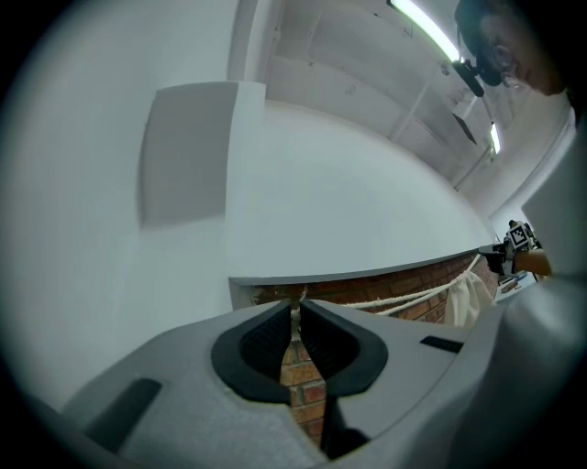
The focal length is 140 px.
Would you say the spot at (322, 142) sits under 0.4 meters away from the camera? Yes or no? No
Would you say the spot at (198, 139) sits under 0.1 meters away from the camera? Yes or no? No
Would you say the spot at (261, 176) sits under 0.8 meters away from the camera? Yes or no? Yes
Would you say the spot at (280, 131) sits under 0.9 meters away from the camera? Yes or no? Yes
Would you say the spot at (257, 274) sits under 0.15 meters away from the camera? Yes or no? No
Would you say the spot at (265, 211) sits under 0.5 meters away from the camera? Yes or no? Yes
